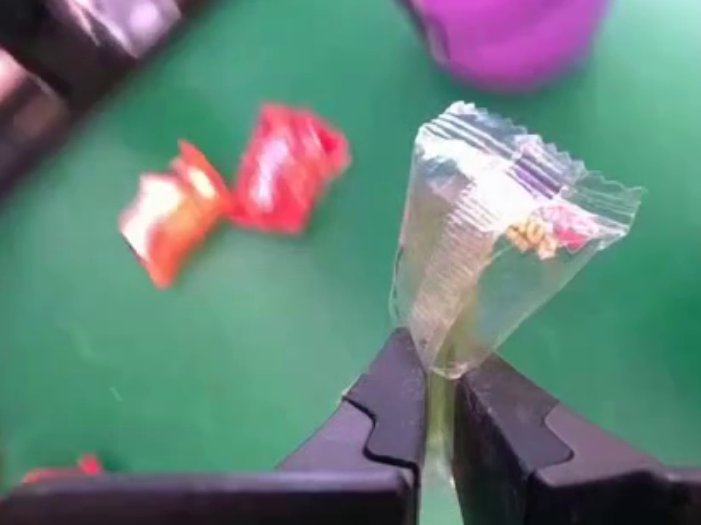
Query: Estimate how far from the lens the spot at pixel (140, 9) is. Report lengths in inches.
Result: 16.8 inches from the camera.
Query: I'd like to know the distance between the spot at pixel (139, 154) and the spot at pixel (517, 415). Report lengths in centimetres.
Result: They're about 40.0 centimetres apart.
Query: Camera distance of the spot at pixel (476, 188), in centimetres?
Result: The spot at pixel (476, 188) sits about 9.1 centimetres away.
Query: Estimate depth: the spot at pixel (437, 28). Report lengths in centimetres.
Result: 27.9 centimetres from the camera.
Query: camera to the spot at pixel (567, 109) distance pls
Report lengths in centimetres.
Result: About 33.6 centimetres from the camera.
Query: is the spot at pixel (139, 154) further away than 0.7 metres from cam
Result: No
